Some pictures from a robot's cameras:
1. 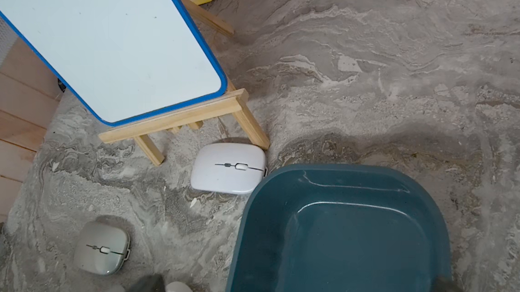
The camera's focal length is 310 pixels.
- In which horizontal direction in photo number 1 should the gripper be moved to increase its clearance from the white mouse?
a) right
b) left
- a
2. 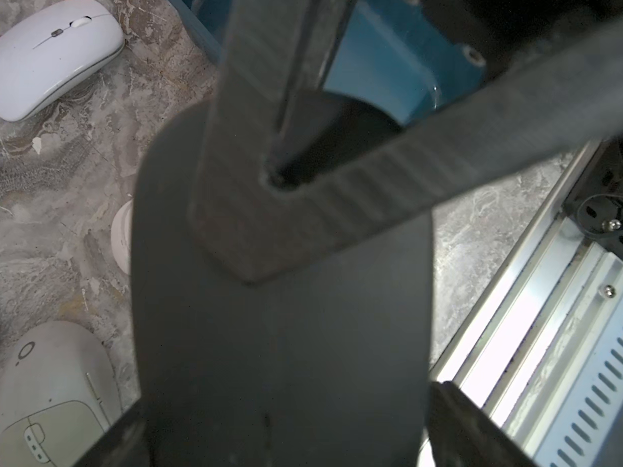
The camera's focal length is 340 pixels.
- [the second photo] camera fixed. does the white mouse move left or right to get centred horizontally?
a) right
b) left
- a
